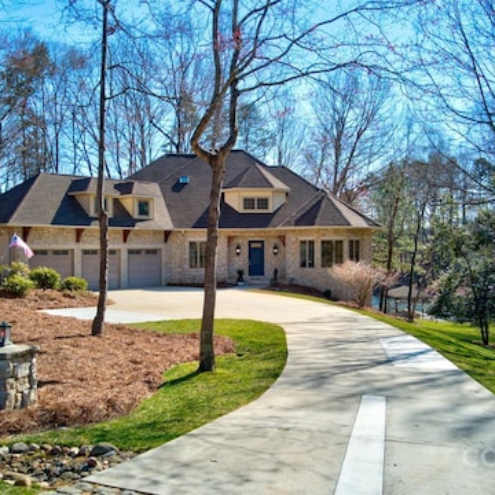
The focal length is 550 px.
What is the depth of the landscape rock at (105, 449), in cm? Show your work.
Opposite edges: (89, 453), (117, 449)
True size ≈ 26.7 cm
Size in pixels = √((117 − 89)² + (453 − 449)²) = 28 px
Distance = focal length × true size ÷ size in pixels = 550 × 26.7 ÷ 28 = 524.5 cm
